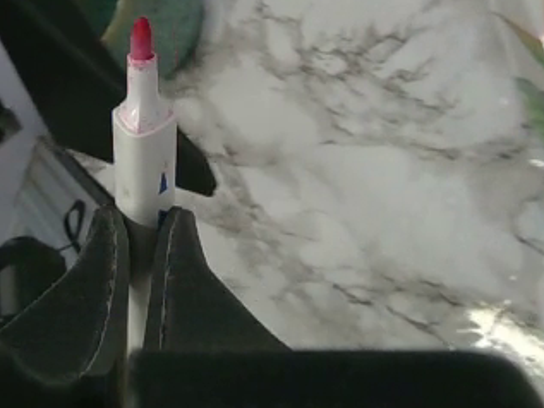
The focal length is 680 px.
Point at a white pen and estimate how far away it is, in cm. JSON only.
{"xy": [143, 122], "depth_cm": 12.9}
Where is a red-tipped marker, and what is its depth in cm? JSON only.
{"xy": [143, 50], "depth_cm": 12.4}
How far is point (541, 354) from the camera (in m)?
0.32
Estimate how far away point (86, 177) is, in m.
0.69
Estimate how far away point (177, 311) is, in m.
0.09
